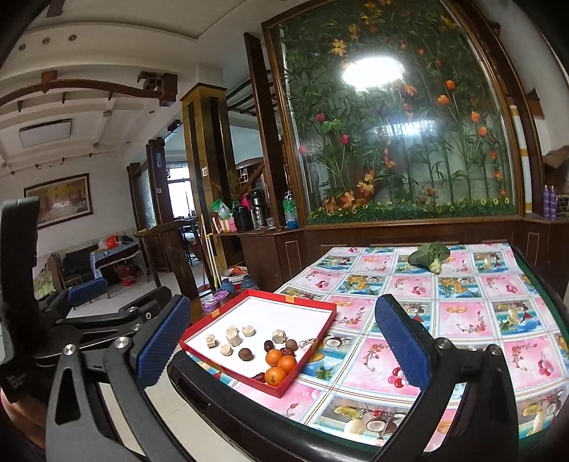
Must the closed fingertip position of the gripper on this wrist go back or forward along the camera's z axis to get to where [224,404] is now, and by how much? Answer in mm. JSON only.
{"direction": "forward", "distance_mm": 126}

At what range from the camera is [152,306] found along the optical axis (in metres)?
0.127

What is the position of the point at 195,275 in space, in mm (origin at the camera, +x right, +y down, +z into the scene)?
(-1342, 642, 3191)

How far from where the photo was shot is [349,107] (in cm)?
140.5

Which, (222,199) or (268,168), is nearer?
(268,168)

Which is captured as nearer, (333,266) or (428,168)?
(333,266)

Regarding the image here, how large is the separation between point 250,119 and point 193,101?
2.519m

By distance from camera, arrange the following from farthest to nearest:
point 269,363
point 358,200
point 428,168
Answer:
point 358,200, point 428,168, point 269,363

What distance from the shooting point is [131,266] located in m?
3.471

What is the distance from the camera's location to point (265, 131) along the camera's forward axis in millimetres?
1810

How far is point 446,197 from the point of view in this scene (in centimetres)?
119.1

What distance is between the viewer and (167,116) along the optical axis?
2.712 metres

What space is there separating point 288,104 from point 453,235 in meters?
1.649

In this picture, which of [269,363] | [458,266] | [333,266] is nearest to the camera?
[269,363]

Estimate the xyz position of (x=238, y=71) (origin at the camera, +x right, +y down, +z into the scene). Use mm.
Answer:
(-624, -2342, 2457)

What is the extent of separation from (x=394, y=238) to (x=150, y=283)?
11.903ft

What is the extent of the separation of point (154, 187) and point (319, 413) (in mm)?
4035

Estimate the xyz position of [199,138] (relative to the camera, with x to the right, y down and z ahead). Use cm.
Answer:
(-92.9, -108.1, 218.4)

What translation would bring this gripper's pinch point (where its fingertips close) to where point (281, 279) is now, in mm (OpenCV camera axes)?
(-5, 358, 1747)

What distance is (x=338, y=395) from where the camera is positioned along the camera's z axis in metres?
0.251

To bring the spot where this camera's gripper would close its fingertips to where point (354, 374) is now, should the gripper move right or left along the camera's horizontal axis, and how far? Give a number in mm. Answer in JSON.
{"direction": "right", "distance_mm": 115}

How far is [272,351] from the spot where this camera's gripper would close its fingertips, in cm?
26.8

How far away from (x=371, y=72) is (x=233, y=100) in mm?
2929

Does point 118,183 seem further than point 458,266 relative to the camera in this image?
Yes

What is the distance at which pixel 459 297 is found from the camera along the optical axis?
0.383 m

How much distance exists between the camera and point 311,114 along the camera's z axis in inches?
62.50

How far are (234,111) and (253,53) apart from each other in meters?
2.414
